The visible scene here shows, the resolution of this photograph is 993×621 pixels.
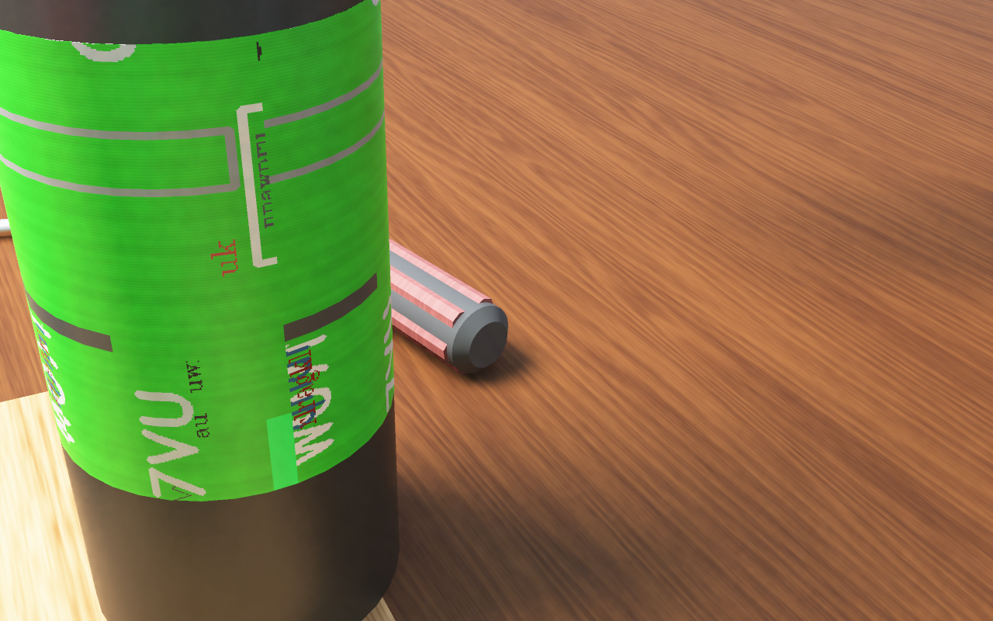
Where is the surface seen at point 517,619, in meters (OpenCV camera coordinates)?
(0.004, 0.059, 0.213)

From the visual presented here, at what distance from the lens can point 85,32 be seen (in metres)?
0.14

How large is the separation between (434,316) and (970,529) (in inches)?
5.15

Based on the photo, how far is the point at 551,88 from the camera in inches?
18.08

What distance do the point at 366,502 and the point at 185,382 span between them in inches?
1.82

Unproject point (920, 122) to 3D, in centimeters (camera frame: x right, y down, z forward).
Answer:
(16.6, -7.3, 43.5)

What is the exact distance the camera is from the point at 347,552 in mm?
199

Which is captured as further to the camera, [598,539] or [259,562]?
[598,539]

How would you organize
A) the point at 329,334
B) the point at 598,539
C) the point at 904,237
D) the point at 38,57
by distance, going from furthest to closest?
the point at 904,237
the point at 598,539
the point at 329,334
the point at 38,57

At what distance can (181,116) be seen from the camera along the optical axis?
0.15 m

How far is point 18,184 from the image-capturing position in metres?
0.16

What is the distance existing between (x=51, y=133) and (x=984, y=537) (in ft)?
0.65

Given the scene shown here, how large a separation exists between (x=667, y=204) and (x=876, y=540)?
160 millimetres

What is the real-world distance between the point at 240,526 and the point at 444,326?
10.0cm

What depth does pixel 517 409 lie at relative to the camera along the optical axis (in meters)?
0.27

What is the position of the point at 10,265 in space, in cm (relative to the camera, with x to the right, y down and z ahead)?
(-14.2, -1.3, 32.5)

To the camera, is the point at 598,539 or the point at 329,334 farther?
the point at 598,539

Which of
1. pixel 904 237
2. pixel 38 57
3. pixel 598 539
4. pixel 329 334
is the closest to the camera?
pixel 38 57

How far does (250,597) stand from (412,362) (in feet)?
0.34

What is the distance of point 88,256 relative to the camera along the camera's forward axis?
6.20 inches

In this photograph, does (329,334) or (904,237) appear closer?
(329,334)

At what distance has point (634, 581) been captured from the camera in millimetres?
222

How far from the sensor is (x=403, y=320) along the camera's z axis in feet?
0.93
